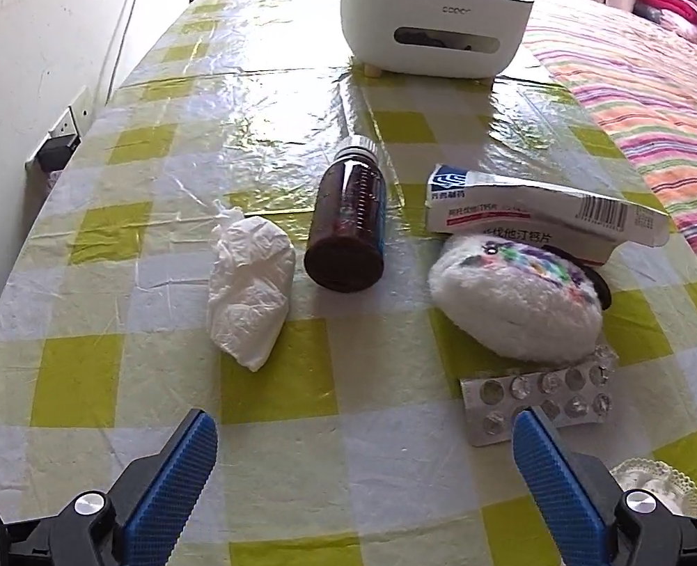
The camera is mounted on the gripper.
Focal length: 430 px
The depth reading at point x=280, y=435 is 19 centimetres.
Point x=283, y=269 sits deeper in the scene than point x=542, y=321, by 4 centimetres.
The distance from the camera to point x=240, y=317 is 20 centimetres.
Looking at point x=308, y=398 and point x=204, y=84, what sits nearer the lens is point x=308, y=398.
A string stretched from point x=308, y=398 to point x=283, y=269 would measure 7 centimetres.
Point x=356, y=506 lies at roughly 17 centimetres from the camera.
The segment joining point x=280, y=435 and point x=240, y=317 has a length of 6 centimetres.
